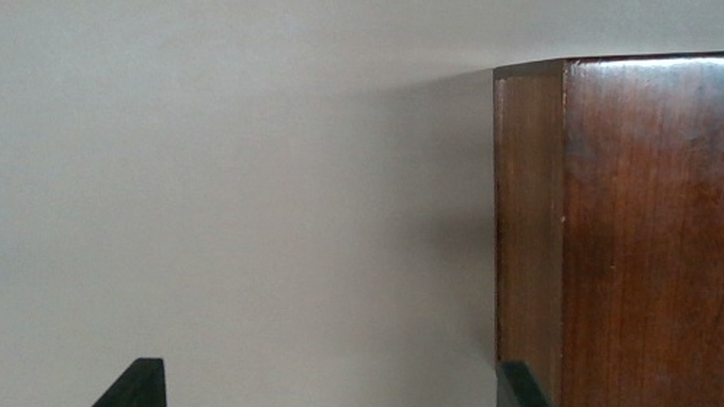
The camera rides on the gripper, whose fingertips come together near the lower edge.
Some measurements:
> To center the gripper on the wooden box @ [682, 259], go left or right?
Aligning the TCP with the wooden box requires a shift to the right.
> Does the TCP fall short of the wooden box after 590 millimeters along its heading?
no
